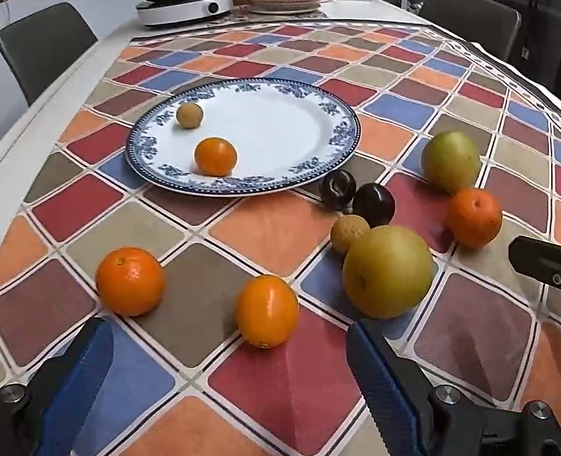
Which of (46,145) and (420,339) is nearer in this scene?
(420,339)

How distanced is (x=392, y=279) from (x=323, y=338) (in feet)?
0.164

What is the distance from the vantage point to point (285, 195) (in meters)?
0.268

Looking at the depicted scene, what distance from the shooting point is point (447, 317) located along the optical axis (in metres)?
0.190

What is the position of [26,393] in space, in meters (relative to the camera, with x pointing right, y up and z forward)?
(-0.060, -0.041, 0.064)

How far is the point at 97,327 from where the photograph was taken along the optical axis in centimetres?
10.2

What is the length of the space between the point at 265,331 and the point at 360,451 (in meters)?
0.076

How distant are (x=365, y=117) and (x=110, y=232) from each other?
0.272 m

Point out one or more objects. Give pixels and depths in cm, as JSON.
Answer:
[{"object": "green apple", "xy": [451, 161], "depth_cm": 24.2}, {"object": "small brown fruit", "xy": [189, 115], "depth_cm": 33.2}, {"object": "blue-rimmed white plate", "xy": [292, 125], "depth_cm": 33.8}, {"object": "yellow pear", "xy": [387, 280], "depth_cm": 16.5}, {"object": "orange", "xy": [474, 218], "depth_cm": 20.9}]

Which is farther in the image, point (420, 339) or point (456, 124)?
point (456, 124)

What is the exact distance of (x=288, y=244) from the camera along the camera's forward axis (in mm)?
232

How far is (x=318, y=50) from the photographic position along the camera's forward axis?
0.529 meters

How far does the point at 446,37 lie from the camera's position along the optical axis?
0.661 m

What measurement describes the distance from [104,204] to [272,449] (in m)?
0.225

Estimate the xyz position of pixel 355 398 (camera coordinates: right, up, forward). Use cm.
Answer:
(3.9, -8.3, 15.9)

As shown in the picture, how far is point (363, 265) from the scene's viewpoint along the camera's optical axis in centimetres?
17.3

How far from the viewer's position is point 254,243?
0.766 feet

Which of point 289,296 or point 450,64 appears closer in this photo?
point 289,296
